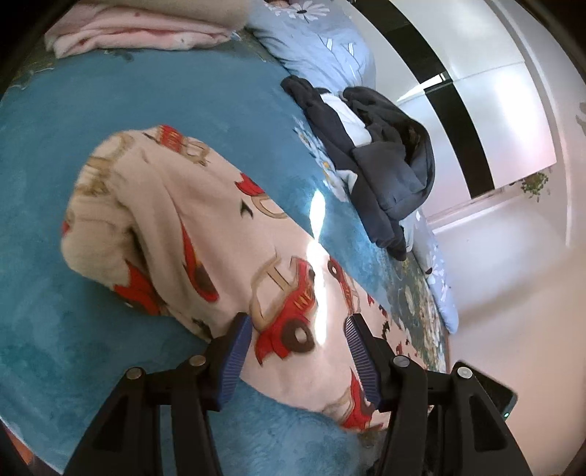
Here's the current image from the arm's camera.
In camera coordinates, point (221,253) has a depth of 12.2 cm.
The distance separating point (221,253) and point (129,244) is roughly 5.2 cm.
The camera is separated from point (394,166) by 42.0 cm.
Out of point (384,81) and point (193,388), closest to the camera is point (193,388).
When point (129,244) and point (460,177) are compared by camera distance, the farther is point (460,177).
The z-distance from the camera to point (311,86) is 41.5 cm.
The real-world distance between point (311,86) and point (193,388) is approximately 57.3 cm.
